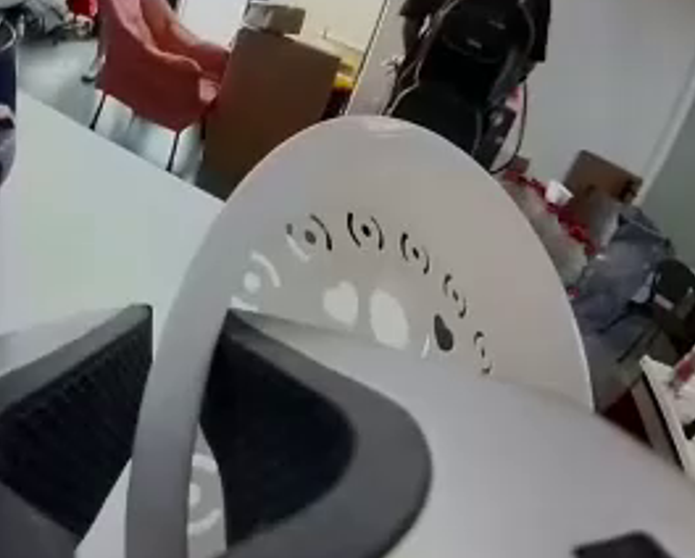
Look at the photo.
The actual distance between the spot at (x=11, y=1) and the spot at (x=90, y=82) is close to 103.4 in.
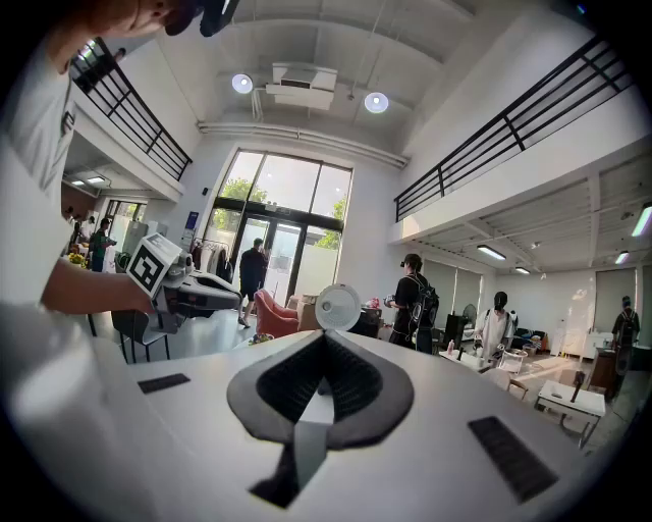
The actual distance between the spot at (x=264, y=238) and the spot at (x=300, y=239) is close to 34.6 in.
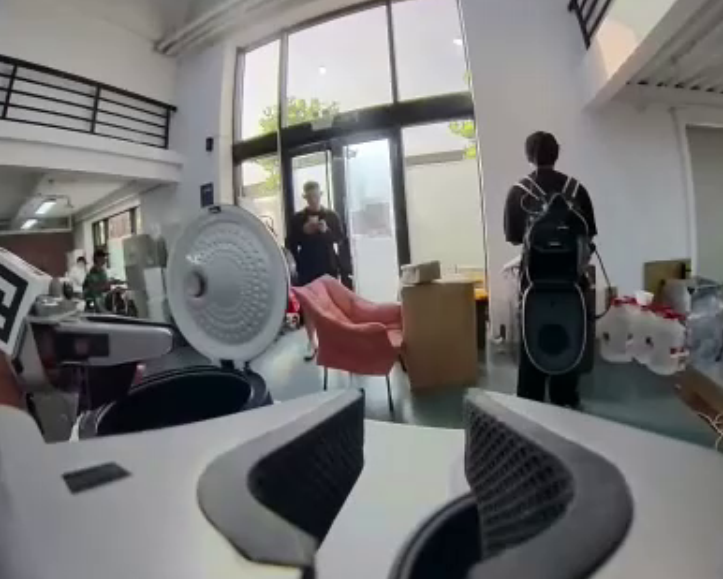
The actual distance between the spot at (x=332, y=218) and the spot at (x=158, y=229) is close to 142.1 in.
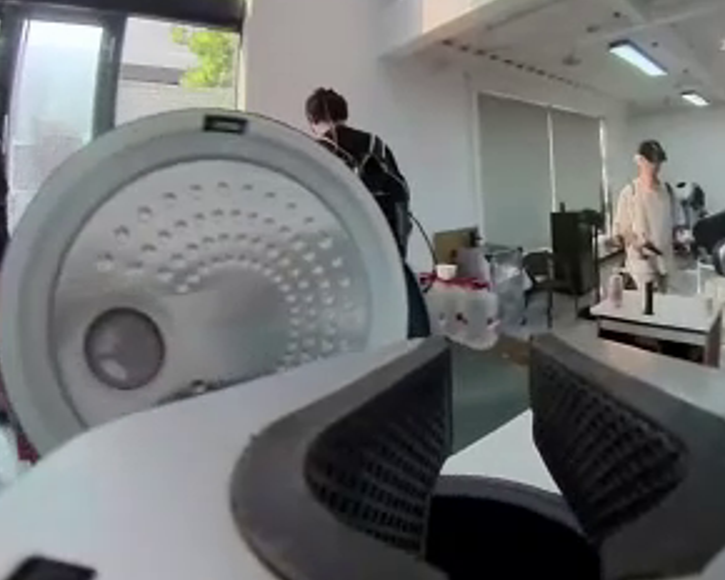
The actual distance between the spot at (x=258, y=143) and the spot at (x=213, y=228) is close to 2.4 in.
